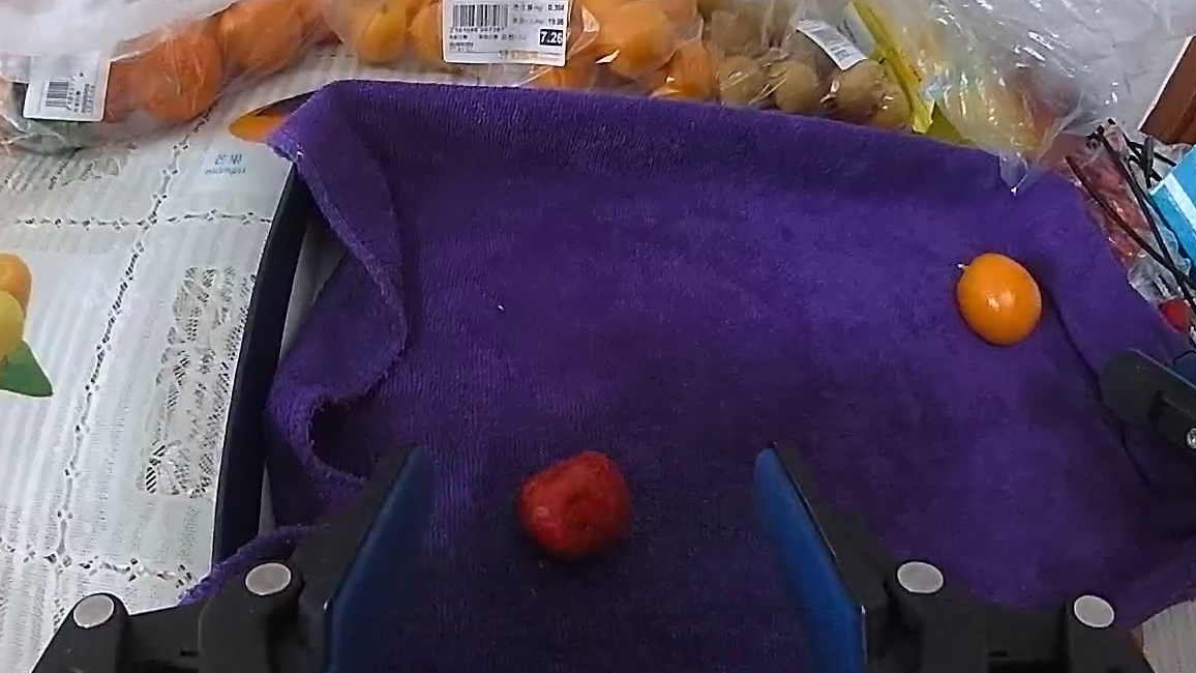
**Question:** How far apart are the small red fruit at pixel column 572, row 507 and the purple towel at pixel column 669, row 287 in real space, point to point? Use a full sentence.
**Answer:** Between the small red fruit at pixel column 572, row 507 and the purple towel at pixel column 669, row 287, the distance is 3.6 in.

**Question:** How broad is the small red fruit at pixel column 572, row 507? Use a full sentence.
**Answer:** The width of the small red fruit at pixel column 572, row 507 is 1.0 in.

**Question:** The purple towel vs the small red fruit at pixel column 572, row 507, which is nearer the lens? Use a full sentence.
**Answer:** Of the two, the purple towel and the small red fruit at pixel column 572, row 507, the one nearest the camera is the small red fruit.

